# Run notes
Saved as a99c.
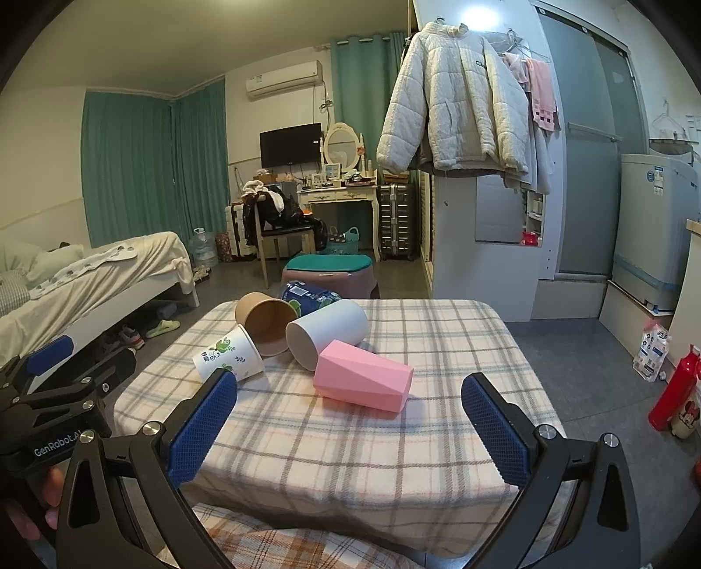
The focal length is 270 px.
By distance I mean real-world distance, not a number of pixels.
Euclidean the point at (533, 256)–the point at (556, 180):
44.0 cm
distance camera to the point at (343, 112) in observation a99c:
236.1 cm
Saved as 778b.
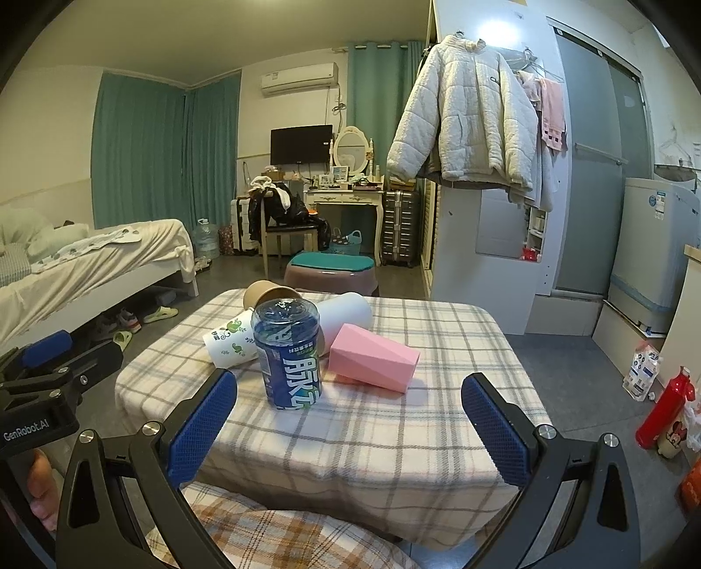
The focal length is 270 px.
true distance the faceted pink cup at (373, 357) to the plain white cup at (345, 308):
10.6 cm
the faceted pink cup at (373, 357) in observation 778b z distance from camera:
29.0 cm
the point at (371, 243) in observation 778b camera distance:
264.9 cm
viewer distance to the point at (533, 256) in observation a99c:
117.3 cm
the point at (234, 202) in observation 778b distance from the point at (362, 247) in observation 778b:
150.2 cm
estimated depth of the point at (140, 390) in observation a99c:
29.6 cm
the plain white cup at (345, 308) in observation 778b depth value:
37.9 cm
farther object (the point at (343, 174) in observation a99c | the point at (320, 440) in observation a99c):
the point at (343, 174) in observation a99c
